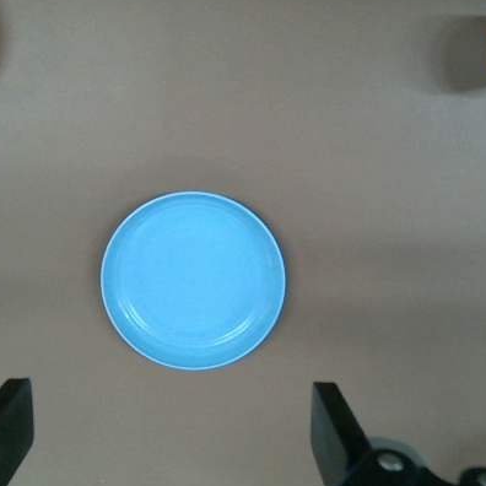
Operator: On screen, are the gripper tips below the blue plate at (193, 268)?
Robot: yes
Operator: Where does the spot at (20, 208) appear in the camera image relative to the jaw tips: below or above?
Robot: above
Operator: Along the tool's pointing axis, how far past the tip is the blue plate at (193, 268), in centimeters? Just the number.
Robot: 36.0
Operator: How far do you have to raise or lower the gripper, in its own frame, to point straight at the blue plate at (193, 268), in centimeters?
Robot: 3.5 down
